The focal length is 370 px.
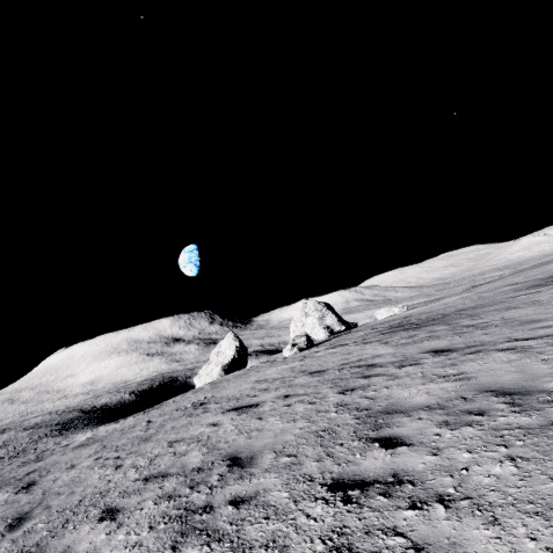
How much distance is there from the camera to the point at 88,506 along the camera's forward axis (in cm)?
584

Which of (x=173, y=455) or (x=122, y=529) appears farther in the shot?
(x=173, y=455)

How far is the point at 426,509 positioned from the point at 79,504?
19.2 feet

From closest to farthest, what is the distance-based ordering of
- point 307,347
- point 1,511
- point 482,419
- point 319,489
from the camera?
point 319,489
point 482,419
point 1,511
point 307,347

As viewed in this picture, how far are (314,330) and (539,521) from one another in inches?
1609

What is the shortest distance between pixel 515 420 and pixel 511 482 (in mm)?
1328

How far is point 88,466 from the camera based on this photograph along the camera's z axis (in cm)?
894

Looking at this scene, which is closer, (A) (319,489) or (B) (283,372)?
(A) (319,489)

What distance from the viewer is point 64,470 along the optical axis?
9631 millimetres

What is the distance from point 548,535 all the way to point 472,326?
9.71 meters

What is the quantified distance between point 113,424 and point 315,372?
38.5 feet

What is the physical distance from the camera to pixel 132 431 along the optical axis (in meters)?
12.8

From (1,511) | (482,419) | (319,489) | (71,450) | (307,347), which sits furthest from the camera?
(307,347)

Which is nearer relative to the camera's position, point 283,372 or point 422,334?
point 422,334

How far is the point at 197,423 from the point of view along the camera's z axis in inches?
389

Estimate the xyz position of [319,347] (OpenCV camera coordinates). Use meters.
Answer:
(2.91, 4.90, 24.22)

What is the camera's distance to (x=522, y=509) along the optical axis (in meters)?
2.64

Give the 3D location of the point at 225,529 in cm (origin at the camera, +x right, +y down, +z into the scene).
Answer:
(-53, 268, 366)

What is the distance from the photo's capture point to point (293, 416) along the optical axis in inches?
279

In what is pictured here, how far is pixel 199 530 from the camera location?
3810mm

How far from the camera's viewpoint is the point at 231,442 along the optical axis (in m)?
6.79

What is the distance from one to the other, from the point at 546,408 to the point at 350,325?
4086 cm

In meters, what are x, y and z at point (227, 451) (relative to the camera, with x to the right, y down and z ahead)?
(-0.85, 3.13, 6.28)
